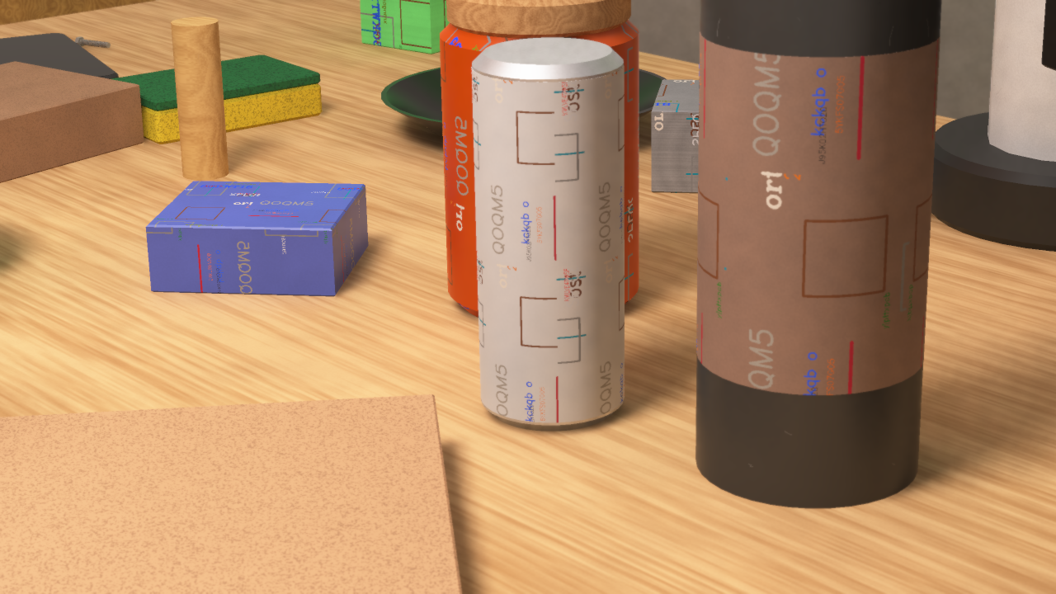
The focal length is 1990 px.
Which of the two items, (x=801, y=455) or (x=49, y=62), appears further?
(x=49, y=62)

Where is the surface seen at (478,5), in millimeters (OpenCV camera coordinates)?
(-20, -114, 780)

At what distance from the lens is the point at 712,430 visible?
664 millimetres

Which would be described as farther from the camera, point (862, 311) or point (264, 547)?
point (862, 311)

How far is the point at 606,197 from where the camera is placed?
2.268 ft

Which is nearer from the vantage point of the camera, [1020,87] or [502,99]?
[502,99]

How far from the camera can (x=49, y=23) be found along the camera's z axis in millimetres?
1441

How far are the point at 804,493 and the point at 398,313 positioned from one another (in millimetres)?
245

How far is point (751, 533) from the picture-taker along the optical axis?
2.080ft

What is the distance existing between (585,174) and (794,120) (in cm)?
9.7

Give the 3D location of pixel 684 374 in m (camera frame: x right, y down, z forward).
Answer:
(0.060, 0.030, 0.766)

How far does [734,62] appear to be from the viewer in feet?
2.019

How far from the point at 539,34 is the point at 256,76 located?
41.2 cm

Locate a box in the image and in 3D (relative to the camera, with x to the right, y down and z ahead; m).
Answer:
(258, 238), at (-0.116, -0.025, 0.854)

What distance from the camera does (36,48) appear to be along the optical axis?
1.320 metres

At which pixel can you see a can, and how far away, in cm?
[549, 231], 68.6 cm

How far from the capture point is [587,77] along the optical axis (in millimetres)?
672

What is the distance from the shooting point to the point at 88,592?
1.832 ft

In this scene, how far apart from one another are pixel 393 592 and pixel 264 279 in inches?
12.85
